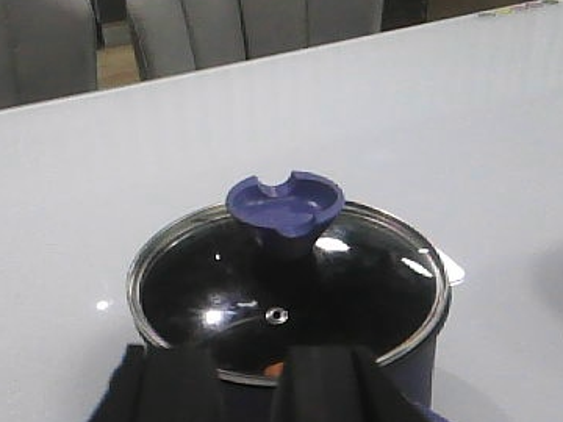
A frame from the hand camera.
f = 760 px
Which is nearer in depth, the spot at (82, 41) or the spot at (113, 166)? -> spot at (113, 166)
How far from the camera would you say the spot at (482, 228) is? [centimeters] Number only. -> 61.5
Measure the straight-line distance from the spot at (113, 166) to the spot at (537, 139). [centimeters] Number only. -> 41.0
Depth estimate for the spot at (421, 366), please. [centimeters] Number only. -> 38.5
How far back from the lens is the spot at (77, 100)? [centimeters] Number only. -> 88.8
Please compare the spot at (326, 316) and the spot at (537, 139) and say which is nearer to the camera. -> spot at (326, 316)
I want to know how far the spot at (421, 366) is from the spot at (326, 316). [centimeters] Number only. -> 5.4
